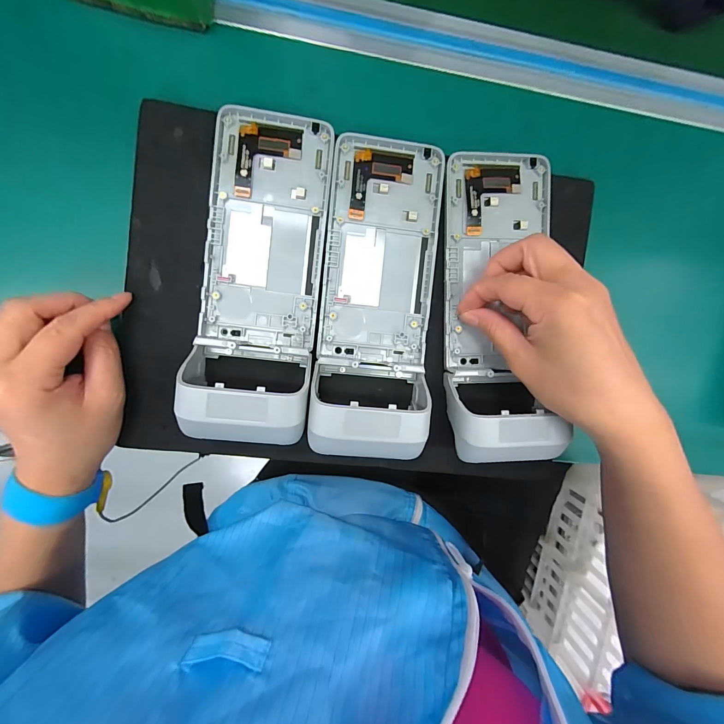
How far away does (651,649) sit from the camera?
23.8 cm

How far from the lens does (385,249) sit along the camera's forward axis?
26.3cm

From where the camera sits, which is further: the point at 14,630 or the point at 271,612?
the point at 14,630

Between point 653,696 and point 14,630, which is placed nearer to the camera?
point 14,630

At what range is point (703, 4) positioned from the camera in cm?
26.4

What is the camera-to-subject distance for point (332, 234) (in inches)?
10.12

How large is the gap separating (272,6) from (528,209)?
249 mm

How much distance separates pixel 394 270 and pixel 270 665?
24.3cm

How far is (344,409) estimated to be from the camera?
8.78 inches

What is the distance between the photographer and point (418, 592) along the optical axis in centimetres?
19.7

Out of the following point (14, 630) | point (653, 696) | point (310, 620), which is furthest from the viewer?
point (653, 696)

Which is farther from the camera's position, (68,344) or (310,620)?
(68,344)

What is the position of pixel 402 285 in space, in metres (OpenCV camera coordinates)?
(0.031, -0.059, 0.267)

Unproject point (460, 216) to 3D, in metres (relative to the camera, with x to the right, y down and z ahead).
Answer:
(0.075, -0.111, 0.264)

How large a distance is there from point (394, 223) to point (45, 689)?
307 millimetres

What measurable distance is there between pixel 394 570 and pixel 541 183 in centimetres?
29.6

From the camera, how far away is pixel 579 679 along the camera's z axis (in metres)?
0.391

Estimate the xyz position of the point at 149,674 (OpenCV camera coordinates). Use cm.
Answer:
(-9.6, 14.1, 15.7)

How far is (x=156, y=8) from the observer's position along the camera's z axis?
23.5 centimetres

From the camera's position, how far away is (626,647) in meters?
0.266

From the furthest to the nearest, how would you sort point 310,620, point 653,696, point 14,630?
point 653,696, point 14,630, point 310,620

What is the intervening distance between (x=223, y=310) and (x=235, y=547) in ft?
0.531
